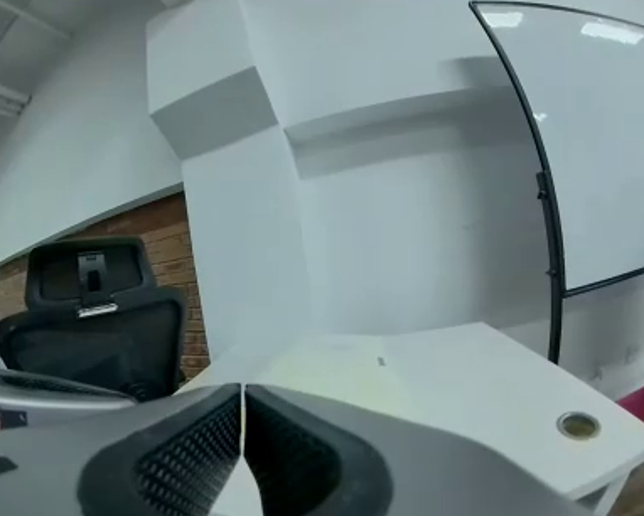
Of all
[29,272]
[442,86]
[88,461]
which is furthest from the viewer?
[442,86]

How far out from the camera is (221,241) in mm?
807

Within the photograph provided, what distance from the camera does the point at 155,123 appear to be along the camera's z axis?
2.232ft

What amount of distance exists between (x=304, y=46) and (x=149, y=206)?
98.1cm

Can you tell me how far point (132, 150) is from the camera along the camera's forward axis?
2.938ft

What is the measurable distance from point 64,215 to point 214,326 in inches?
46.40

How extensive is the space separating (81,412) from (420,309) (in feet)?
3.204

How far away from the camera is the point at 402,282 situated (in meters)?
0.927

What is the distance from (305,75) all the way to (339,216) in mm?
518

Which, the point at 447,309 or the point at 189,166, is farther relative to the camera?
the point at 447,309

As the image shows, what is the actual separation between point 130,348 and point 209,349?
340mm

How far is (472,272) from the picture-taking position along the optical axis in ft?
2.953

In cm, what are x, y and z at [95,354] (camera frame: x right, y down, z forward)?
(-53.5, 25.0, 43.6)

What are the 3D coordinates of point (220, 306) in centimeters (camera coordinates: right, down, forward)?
(-34.6, 17.0, 81.7)

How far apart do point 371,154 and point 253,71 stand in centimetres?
49.6

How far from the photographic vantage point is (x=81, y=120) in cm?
92.5

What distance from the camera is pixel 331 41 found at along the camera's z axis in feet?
2.511

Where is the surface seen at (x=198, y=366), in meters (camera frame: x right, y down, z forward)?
(-0.559, 0.526, 1.043)

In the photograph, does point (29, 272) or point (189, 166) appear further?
point (189, 166)

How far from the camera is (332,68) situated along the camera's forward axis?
0.771m

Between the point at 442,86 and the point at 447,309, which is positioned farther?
the point at 447,309

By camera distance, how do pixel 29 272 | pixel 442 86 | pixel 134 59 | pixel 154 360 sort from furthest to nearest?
pixel 134 59
pixel 442 86
pixel 154 360
pixel 29 272

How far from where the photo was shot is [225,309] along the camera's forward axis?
0.817 metres
